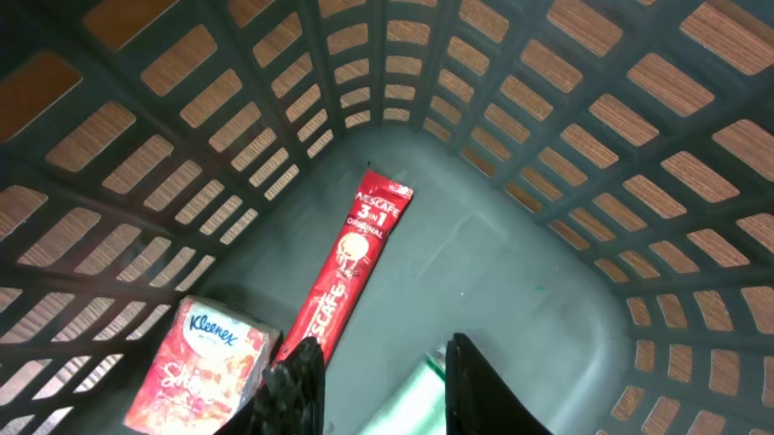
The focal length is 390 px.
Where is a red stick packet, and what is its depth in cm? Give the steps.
Location: (382, 197)
Endpoints: (324, 265), (364, 285)
Apparent size = sqrt((364 - 324)**2 + (285 - 265)**2) = 45 px
Real size ~ 2.7 cm
Depth = focal length * real size / apparent size = 390 * 2.7 / 45 = 23.4 cm
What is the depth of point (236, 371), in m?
0.207
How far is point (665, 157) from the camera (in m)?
0.146
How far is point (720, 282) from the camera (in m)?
0.168
